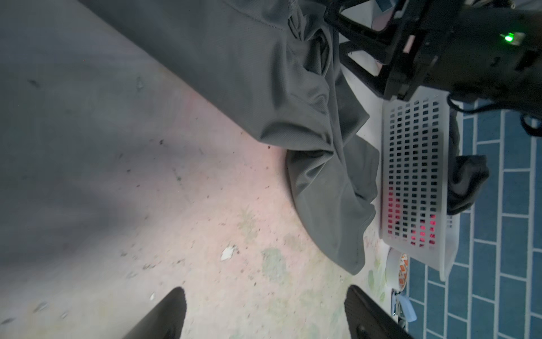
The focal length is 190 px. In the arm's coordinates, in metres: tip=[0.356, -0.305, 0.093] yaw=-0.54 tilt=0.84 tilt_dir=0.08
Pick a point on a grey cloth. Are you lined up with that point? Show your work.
Grey cloth: pixel (253, 53)
Spot straight below the gripper: (195, 250)
Gap right in the picture ≈ 0.053 m
Gap up in the picture ≈ 0.165 m
Picture right, in the arm's axes = (cos(yaw), sin(yaw)) = (cos(-0.54), sin(-0.54)) = (0.858, -0.514)
Picture up, in the arm's axes = (-sin(yaw), cos(yaw)) = (0.514, 0.858)
Move = gap right × picture right + gap up × picture up = 0.053 × (0.858, -0.514) + 0.165 × (0.514, 0.858) = (0.130, 0.114) m
New position = tip + move = (0.356, -0.305) + (0.130, 0.114) = (0.486, -0.191) m
Length of the move = √(0.130² + 0.114²) = 0.173 m
Lined up (within 0.02 m)? 0.173 ≥ 0.02, so no
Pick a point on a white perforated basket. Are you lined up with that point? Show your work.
White perforated basket: pixel (418, 230)
Spot straight below the gripper: (195, 250)
Gap right in the picture ≈ 0.387 m
Gap up in the picture ≈ -0.034 m, ignoring height (the point only appears above the landing spot because of the viewpoint)
Picture right, in the arm's axes = (cos(yaw), sin(yaw)) = (cos(-0.54), sin(-0.54)) = (0.858, -0.514)
Picture up, in the arm's axes = (-sin(yaw), cos(yaw)) = (0.514, 0.858)
Move = gap right × picture right + gap up × picture up = 0.387 × (0.858, -0.514) + (-0.034) × (0.514, 0.858) = (0.315, -0.228) m
New position = tip + move = (0.356, -0.305) + (0.315, -0.228) = (0.671, -0.533) m
Length of the move = √(0.315² + (-0.228)²) = 0.389 m
Lined up (within 0.02 m)? 0.389 ≥ 0.02, so no
